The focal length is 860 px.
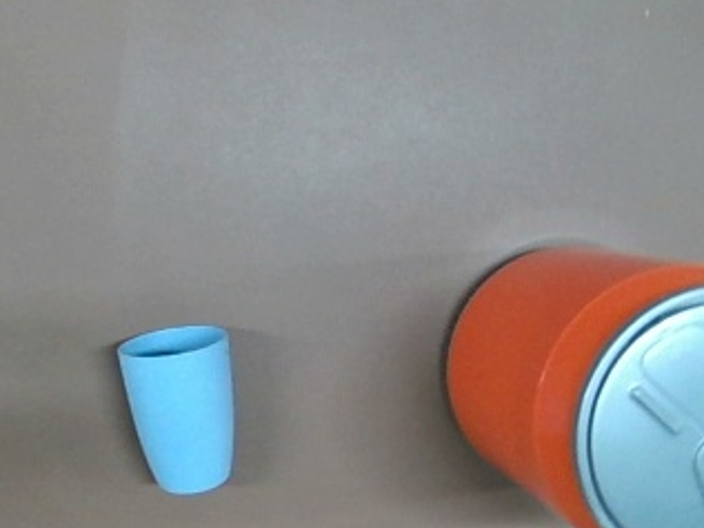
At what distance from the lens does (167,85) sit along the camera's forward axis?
606mm

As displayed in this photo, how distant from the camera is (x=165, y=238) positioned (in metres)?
0.615

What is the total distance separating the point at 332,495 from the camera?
0.655 meters

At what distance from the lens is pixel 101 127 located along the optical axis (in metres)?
0.599

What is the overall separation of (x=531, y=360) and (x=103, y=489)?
12.78 inches

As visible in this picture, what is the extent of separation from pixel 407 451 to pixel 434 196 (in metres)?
0.193

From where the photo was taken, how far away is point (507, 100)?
0.654 meters

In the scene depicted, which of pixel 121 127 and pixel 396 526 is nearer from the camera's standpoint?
pixel 121 127

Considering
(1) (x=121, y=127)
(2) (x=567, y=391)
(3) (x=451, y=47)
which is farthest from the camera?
(3) (x=451, y=47)

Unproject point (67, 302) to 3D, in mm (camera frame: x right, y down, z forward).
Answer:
(-207, 29, 606)

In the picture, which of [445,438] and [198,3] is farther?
[445,438]

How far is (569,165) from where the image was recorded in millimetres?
667

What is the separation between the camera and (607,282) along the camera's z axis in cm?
51.7

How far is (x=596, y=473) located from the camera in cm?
46.8

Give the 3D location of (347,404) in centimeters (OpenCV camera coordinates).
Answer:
(-0.5, 10.5, 65.2)

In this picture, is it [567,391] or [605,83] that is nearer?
[567,391]

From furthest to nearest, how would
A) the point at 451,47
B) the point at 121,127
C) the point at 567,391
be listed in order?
1. the point at 451,47
2. the point at 121,127
3. the point at 567,391

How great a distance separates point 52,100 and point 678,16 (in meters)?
0.463

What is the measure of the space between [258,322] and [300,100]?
16.5cm

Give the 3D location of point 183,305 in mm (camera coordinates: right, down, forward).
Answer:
(-124, 30, 622)

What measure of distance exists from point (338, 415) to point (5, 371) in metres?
0.249

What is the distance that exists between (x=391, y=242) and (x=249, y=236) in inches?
4.14

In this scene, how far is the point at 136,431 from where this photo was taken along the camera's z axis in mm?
623
